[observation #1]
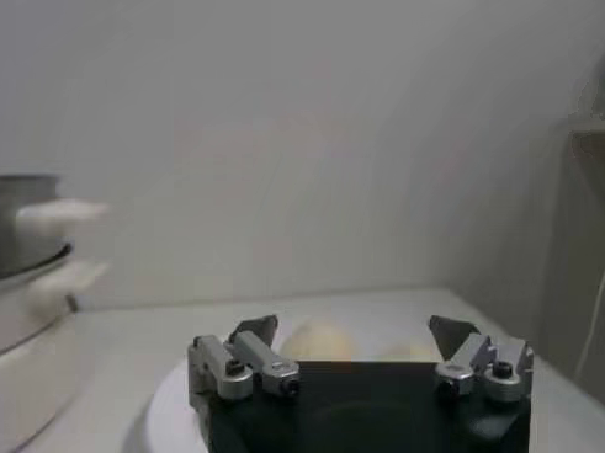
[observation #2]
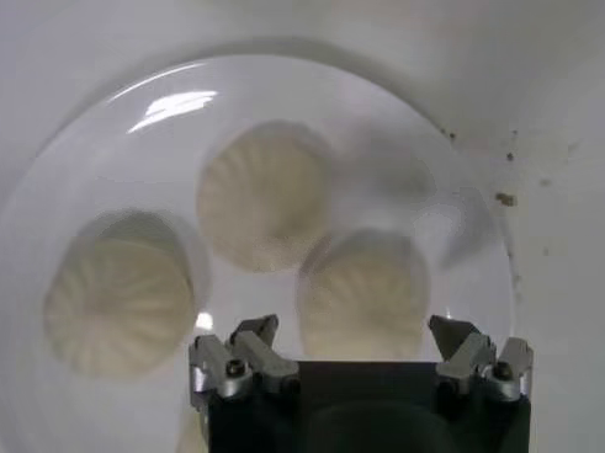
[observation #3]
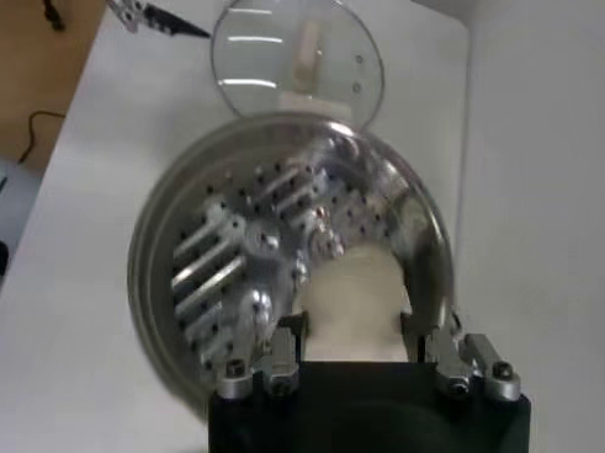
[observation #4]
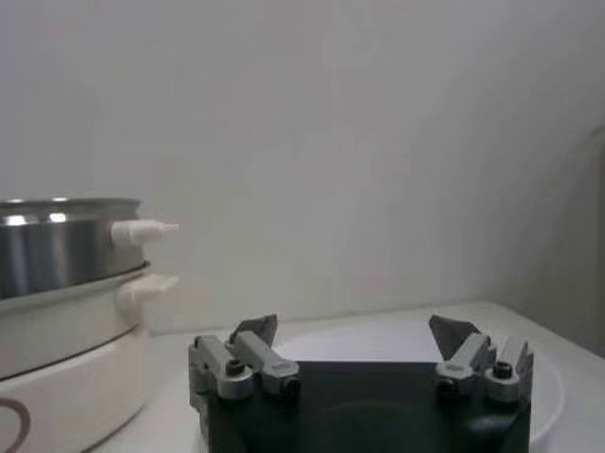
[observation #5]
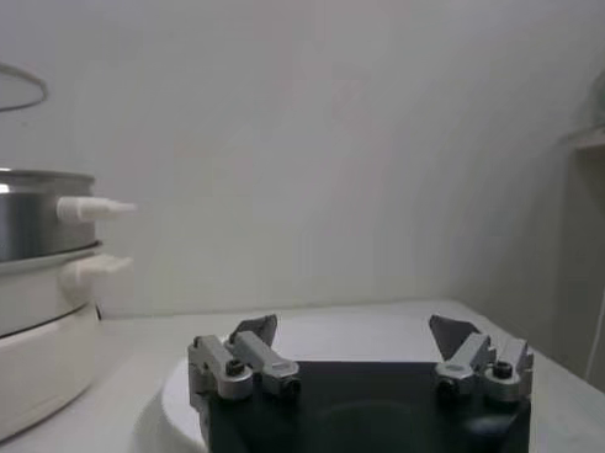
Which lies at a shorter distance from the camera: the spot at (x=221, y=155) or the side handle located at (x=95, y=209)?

side handle located at (x=95, y=209)

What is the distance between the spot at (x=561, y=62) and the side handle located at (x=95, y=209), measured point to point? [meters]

0.787

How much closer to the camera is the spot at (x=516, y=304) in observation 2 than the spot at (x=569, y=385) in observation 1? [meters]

0.134

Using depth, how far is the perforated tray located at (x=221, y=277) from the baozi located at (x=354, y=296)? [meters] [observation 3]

0.205

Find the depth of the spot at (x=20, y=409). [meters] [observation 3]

0.481

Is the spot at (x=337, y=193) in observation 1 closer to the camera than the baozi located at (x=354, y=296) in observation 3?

No.

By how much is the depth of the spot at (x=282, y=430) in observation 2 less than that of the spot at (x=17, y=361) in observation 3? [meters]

0.362

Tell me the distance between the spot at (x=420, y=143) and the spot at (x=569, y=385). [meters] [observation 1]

0.408

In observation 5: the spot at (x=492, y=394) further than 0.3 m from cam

No.

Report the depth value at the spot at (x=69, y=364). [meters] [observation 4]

0.354

